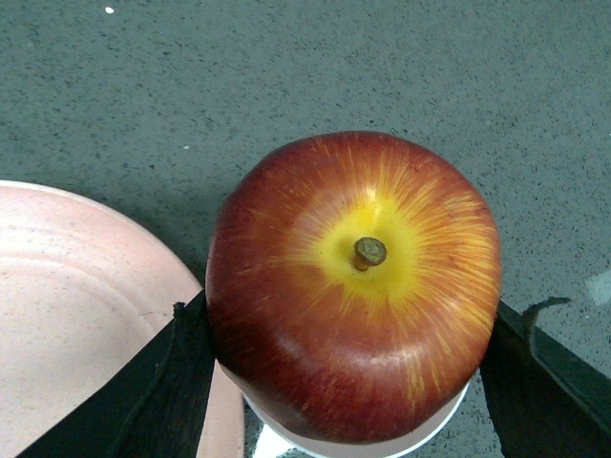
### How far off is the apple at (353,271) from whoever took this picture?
3.2 inches

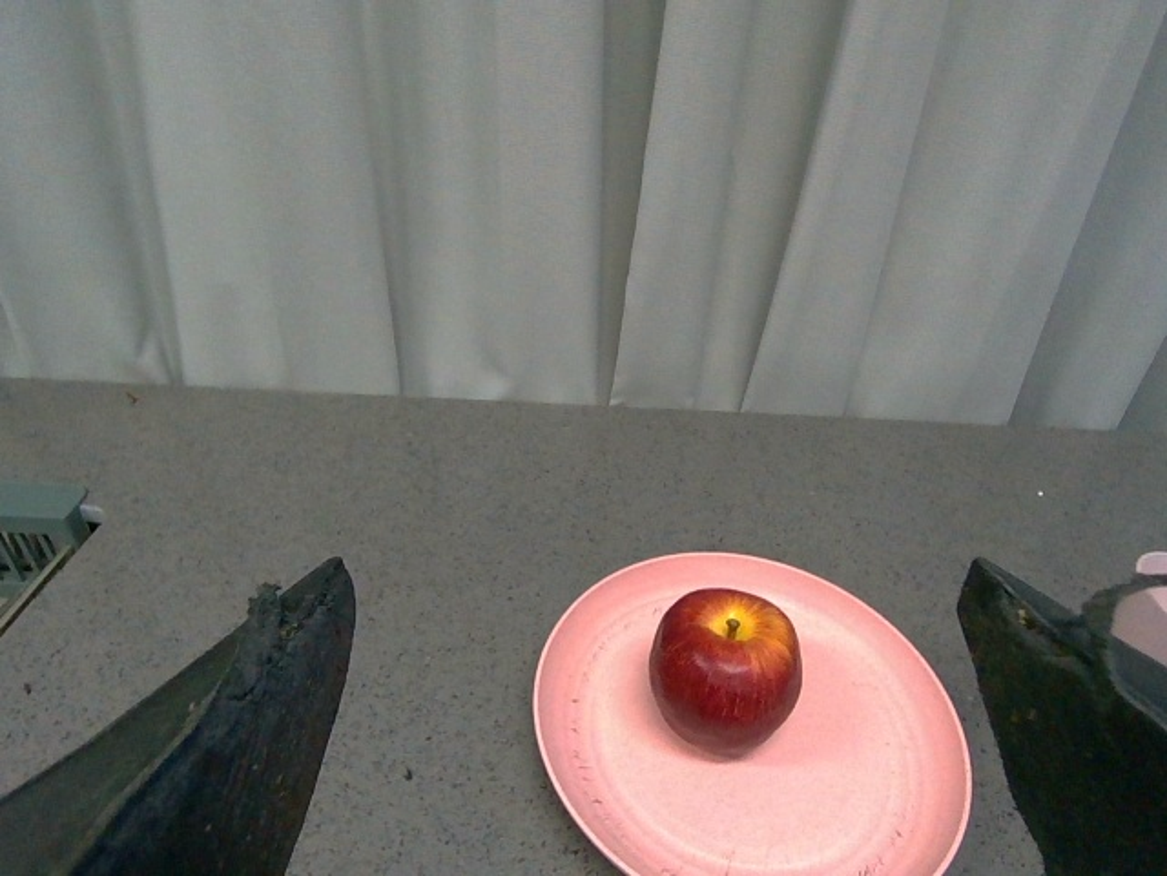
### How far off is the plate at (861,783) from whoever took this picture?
14.9 inches

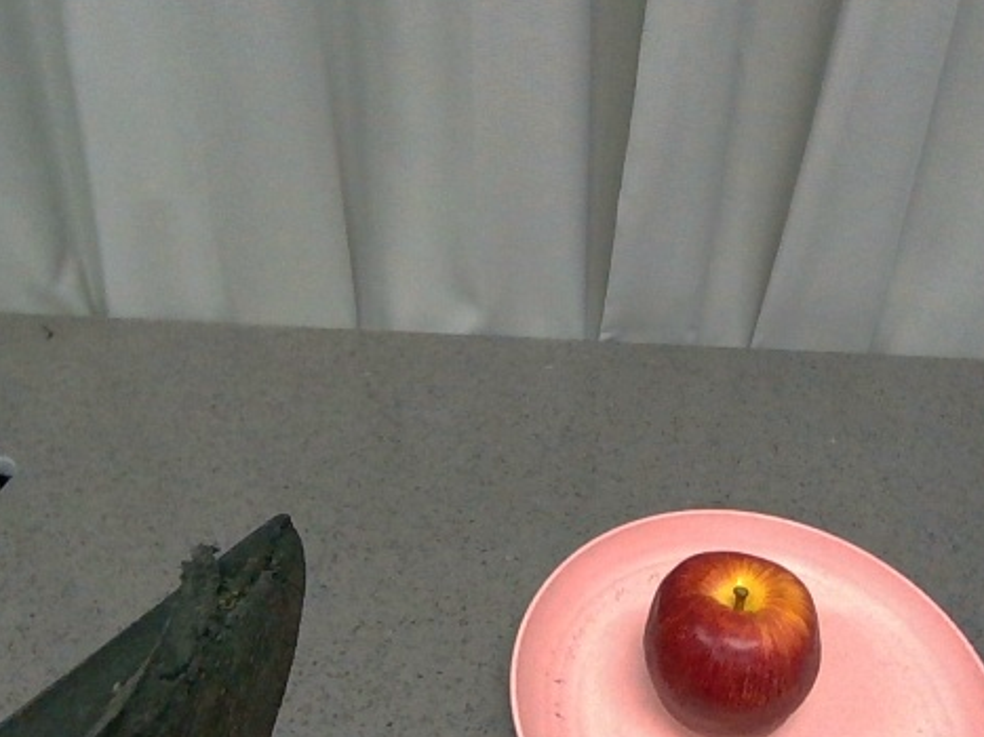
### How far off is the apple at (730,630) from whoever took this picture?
13.9 inches

